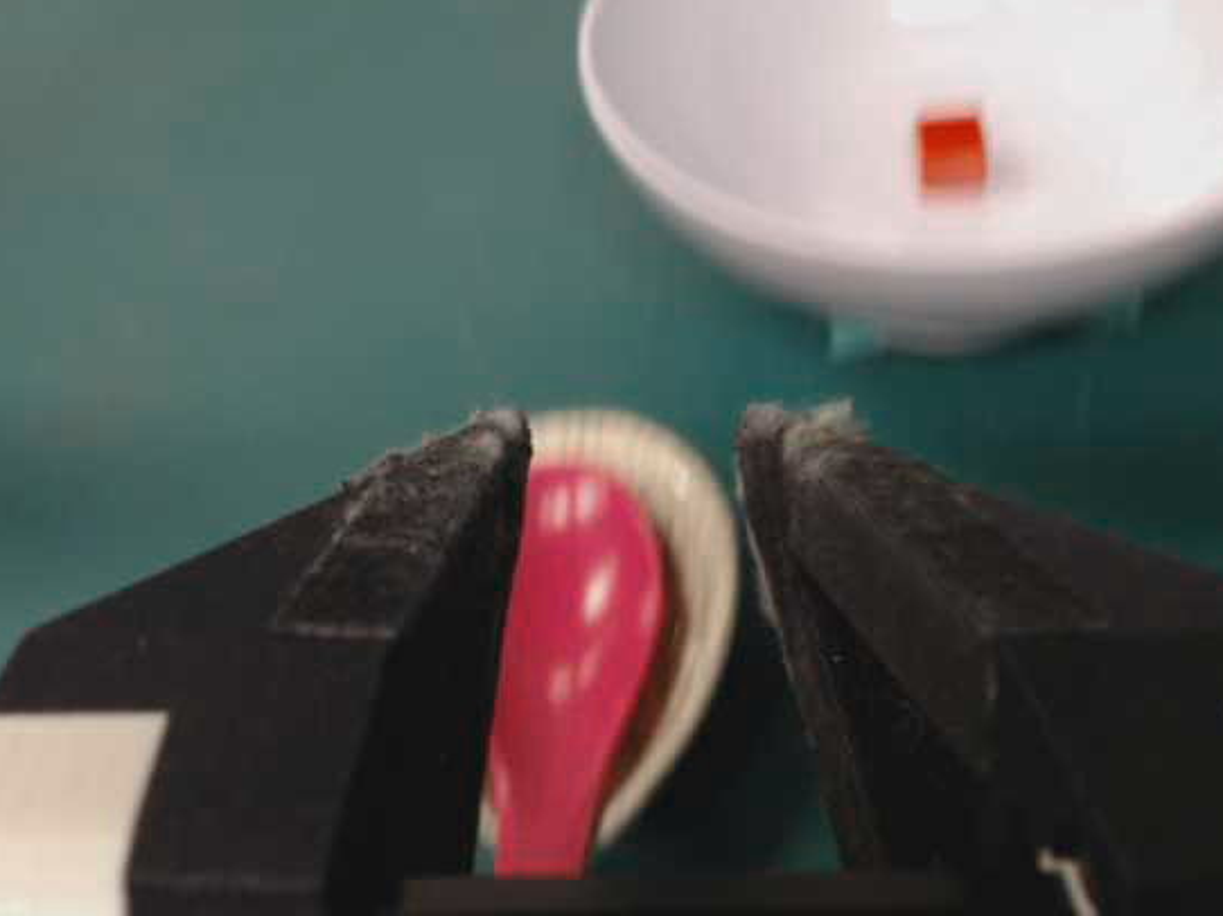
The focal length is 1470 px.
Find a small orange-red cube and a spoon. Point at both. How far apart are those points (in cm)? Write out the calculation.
Small orange-red cube: pixel (951, 138), depth ≈ 32.5 cm
Spoon: pixel (590, 594), depth ≈ 25.9 cm
Gap in the image plane ≈ 12.3 cm
Depth gap = 32.5 − 25.9 = 6.6 cm
Distance = √(gap in the image plane² + depth gap²) = √(12.3² + 6.6²) = 14.0 cm
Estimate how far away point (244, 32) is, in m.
0.459
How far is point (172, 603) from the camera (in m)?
0.093
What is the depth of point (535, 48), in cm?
42.6
